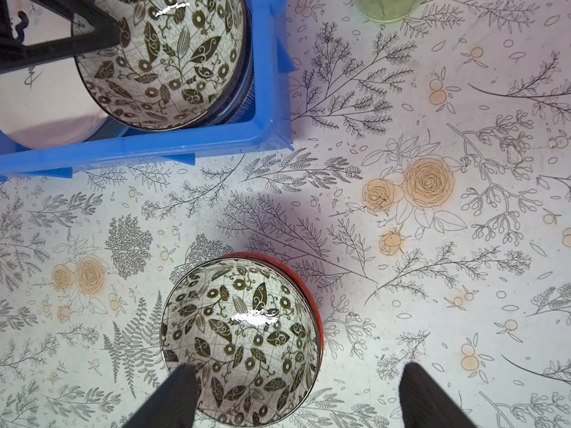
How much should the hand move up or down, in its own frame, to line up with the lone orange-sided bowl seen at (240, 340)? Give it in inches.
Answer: down: 4.7 inches
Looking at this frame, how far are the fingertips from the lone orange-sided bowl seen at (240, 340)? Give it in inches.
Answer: 7.0 inches
